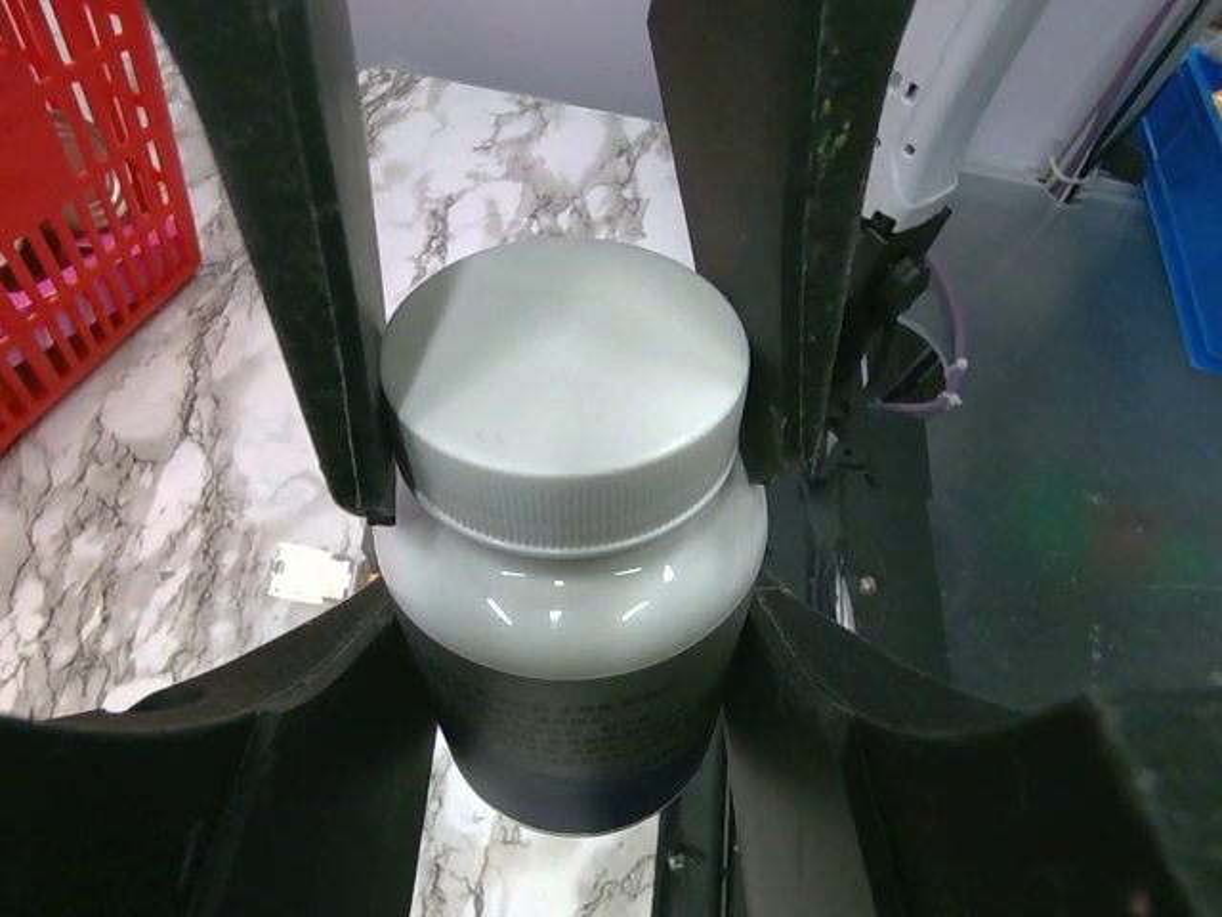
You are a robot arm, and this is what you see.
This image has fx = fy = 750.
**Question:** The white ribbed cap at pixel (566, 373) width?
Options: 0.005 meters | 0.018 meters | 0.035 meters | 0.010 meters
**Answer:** 0.035 meters

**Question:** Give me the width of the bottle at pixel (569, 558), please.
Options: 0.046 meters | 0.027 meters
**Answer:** 0.046 meters

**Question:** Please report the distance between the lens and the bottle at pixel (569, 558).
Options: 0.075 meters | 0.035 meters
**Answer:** 0.075 meters

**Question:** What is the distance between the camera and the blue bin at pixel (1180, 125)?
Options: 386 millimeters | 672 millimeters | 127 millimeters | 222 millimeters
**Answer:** 672 millimeters

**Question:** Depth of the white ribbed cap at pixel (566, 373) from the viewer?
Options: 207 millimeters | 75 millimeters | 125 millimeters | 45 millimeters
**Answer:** 75 millimeters

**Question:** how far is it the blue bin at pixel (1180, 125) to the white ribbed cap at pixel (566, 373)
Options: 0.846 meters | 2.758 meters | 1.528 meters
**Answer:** 0.846 meters

